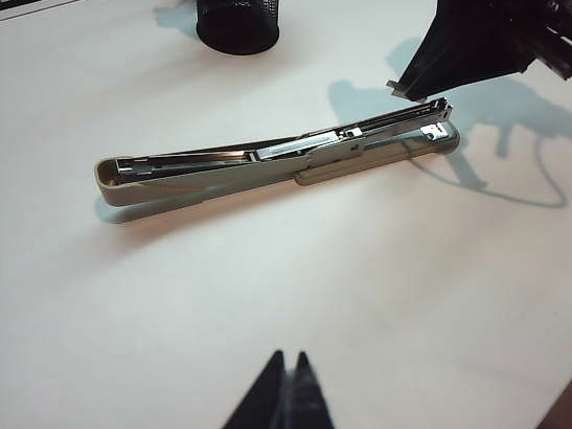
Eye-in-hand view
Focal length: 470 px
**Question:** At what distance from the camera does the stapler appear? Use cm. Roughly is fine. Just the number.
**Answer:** 36

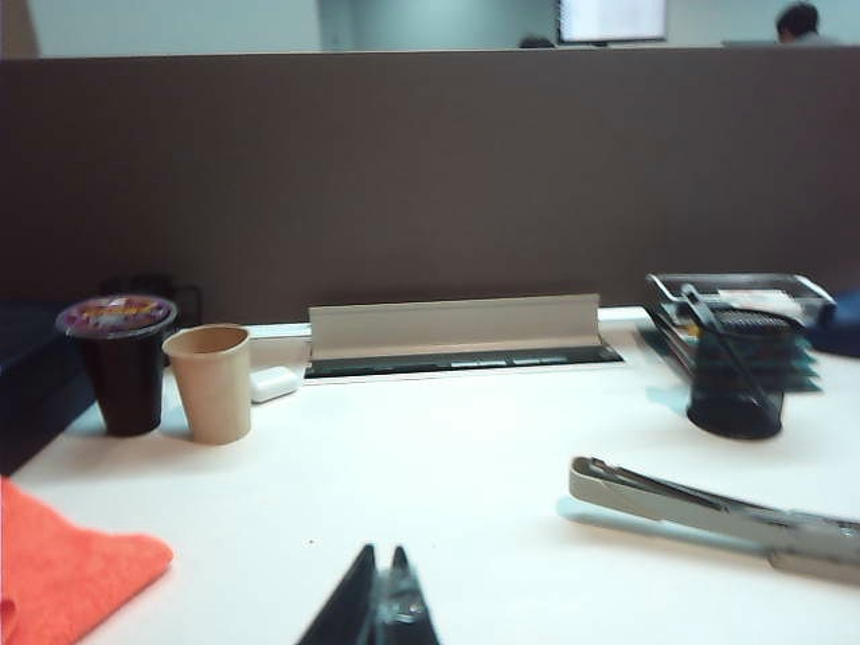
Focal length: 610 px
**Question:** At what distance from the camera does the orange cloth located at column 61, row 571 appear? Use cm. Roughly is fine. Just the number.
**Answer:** 39

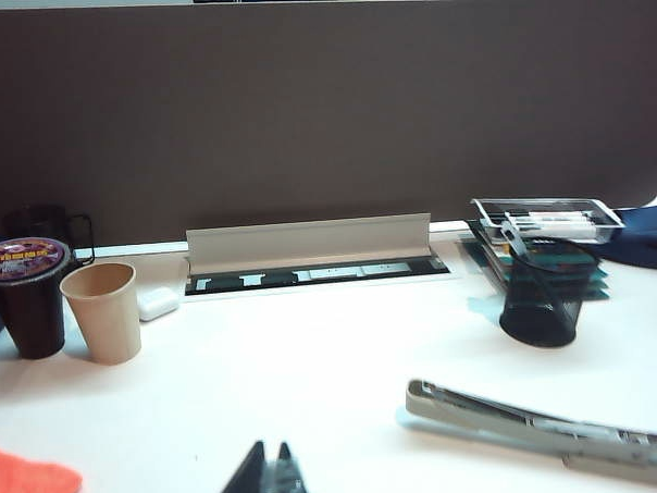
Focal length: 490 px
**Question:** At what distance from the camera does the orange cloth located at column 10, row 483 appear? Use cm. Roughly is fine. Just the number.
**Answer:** 38

